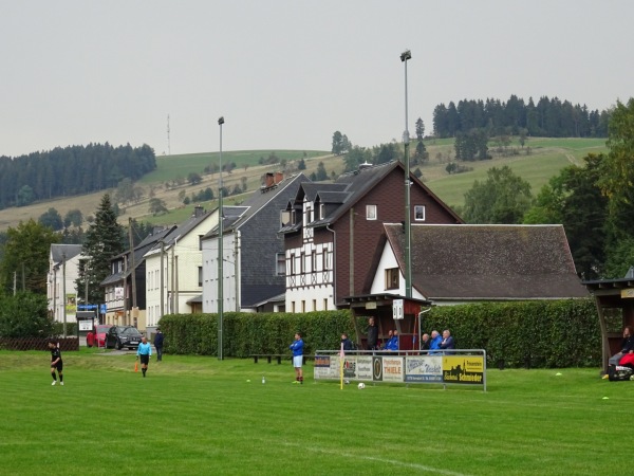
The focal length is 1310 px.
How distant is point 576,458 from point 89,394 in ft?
69.6

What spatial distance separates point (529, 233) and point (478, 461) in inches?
2235

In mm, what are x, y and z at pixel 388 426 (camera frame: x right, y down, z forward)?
(1172, 3100, 21609)

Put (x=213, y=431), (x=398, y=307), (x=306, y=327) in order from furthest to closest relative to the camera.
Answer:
(x=306, y=327)
(x=398, y=307)
(x=213, y=431)

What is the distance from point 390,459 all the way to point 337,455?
36.2 inches

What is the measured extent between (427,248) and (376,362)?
99.5ft

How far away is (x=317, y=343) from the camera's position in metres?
57.4

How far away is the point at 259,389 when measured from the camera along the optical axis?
37438 mm

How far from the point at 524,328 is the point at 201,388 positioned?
11.9 m

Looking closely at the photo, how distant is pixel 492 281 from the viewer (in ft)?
223

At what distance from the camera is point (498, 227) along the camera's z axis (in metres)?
72.3

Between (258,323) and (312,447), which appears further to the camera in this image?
(258,323)

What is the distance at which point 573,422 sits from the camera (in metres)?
21.8

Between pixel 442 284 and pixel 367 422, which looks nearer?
pixel 367 422

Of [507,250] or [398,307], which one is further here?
[507,250]

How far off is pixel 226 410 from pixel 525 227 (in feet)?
156

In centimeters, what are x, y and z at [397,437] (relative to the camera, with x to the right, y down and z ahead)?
(120, 295, 1948)

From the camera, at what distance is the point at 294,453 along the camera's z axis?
1727cm

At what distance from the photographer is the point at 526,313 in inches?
1727

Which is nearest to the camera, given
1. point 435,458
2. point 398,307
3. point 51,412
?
point 435,458

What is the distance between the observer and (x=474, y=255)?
69.8 m

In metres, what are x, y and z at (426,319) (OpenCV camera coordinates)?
(3.94, 2.95, 47.31)

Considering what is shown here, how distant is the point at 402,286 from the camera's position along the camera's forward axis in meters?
69.2
